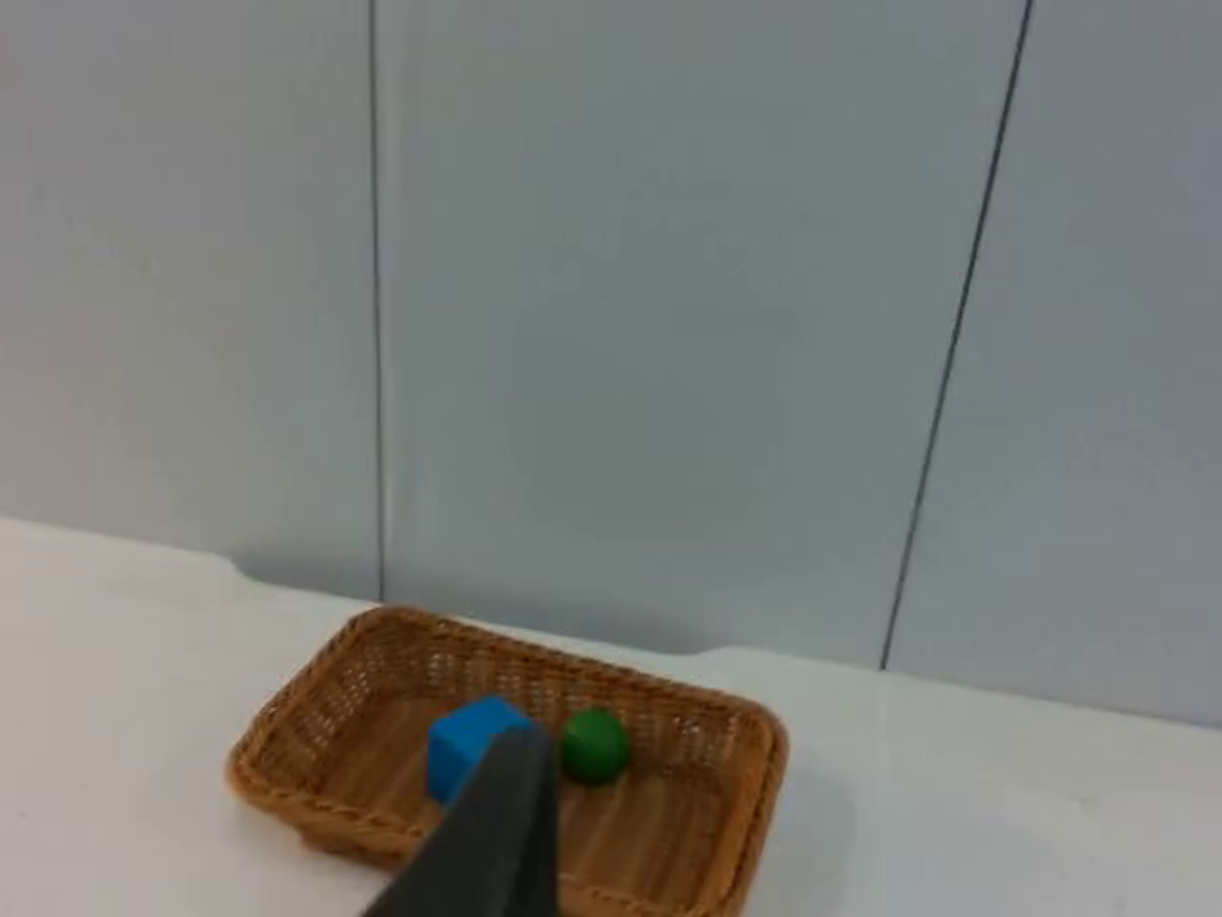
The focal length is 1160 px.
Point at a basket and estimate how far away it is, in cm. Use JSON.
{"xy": [663, 841], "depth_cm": 69.1}
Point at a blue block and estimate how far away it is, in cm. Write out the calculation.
Location: (461, 736)
Endpoints: (428, 773), (504, 704)
Apparent span = sqrt((504 - 428)^2 + (773 - 704)^2) = 103 px
Actual span ≈ 6.0 cm
Distance from the camera = focal length * actual span / apparent span = 1160 * 6.0 / 103 = 67.6 cm
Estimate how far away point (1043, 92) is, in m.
0.70
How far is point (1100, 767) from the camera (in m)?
0.81
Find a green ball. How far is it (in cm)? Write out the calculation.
Location: (596, 736)
Endpoints: (595, 709), (595, 784)
Apparent span = 784 - 709 = 75 px
Actual span ≈ 4.5 cm
Distance from the camera = focal length * actual span / apparent span = 1160 * 4.5 / 75 = 69.6 cm
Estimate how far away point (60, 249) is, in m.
0.87
